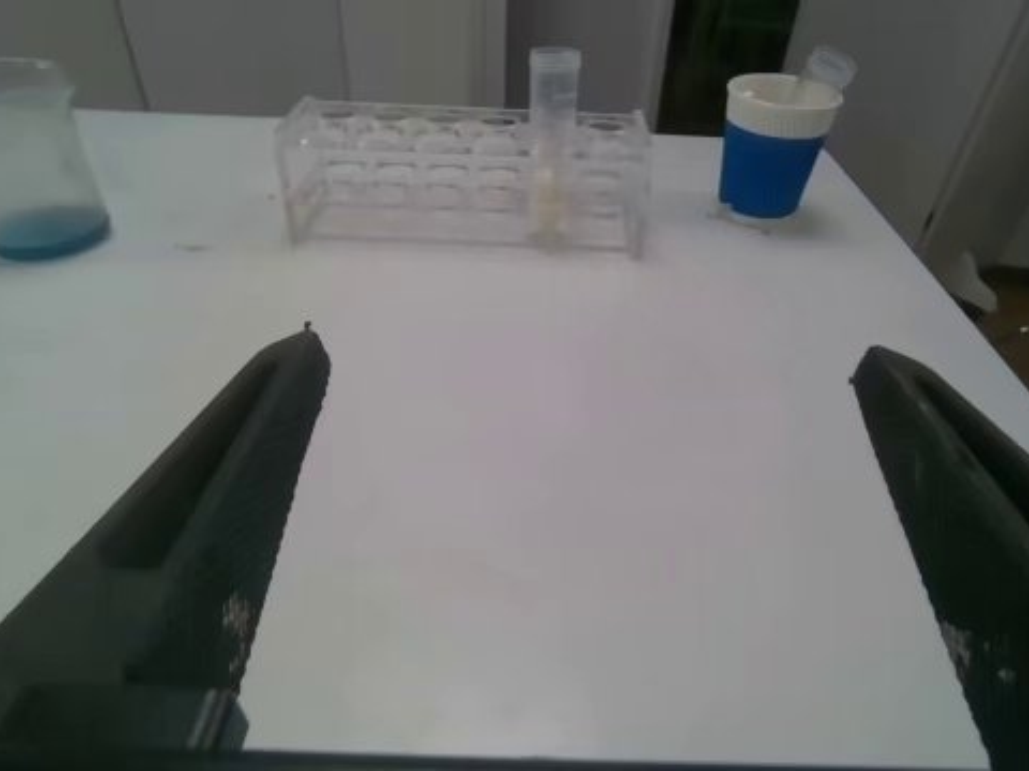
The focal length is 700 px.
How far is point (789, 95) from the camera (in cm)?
49.4
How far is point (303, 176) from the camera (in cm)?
46.3
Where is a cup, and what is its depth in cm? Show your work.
Location: (774, 131)
Opposite edges: (774, 221), (786, 75)
Span in pixels = √((786 - 774)² + (221 - 75)²) = 146 px
Real span ≈ 10.4 cm
Depth = focal length · real span / span in pixels = 700 · 10.4 / 146 = 49.9 cm
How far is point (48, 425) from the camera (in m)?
0.323
